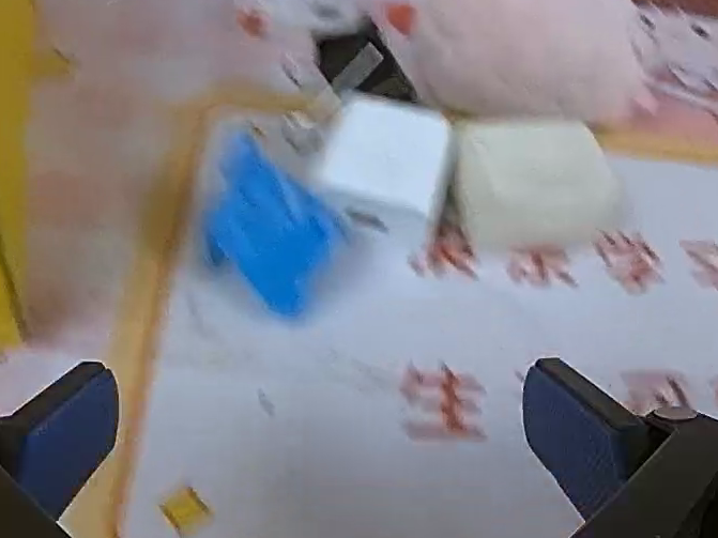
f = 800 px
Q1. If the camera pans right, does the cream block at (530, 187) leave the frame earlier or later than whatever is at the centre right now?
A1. later

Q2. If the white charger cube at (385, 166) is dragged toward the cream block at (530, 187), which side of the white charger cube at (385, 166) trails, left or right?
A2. left

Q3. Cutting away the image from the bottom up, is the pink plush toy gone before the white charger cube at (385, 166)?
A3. no

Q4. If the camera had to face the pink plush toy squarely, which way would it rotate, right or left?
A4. right

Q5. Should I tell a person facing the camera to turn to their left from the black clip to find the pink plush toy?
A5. yes

